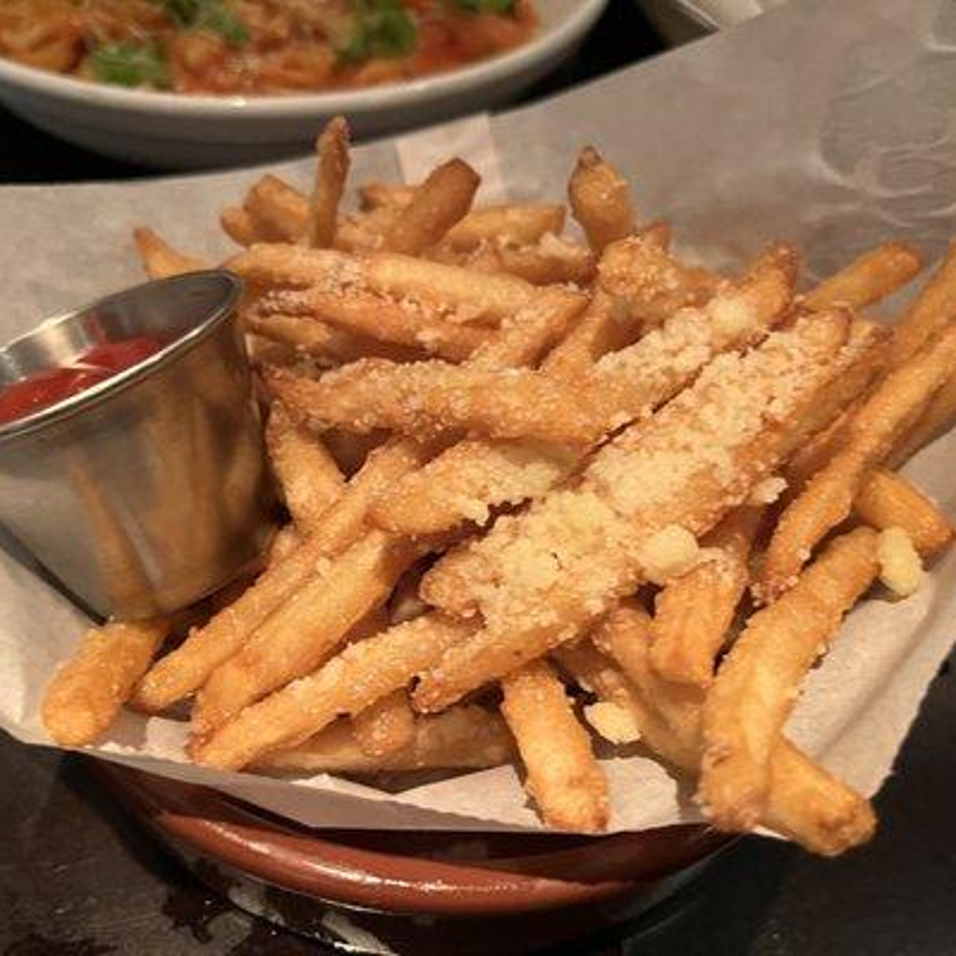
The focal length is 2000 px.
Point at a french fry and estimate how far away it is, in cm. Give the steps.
Location: (813, 419)
Endpoints: (426, 596), (885, 352)
Size in pixels = √((885 - 426)² + (596 - 352)²) = 520 px
Real size ≈ 8.9 cm
Distance from the camera = focal length × real size / size in pixels = 2000 × 8.9 / 520 = 34.2 cm
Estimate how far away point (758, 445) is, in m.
0.335
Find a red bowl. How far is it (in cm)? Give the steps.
Location: (417, 873)
Endpoints: (115, 792), (679, 887)
Size in pixels = √((679 - 115)² + (887 - 792)²) = 572 px
Real size ≈ 9.7 cm
Distance from the camera = focal length × real size / size in pixels = 2000 × 9.7 / 572 = 33.9 cm
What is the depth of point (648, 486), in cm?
33.0
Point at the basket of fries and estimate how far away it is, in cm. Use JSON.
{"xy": [560, 493], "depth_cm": 33.6}
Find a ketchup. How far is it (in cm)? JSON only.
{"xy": [60, 383], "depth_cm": 36.1}
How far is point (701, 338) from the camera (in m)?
0.347
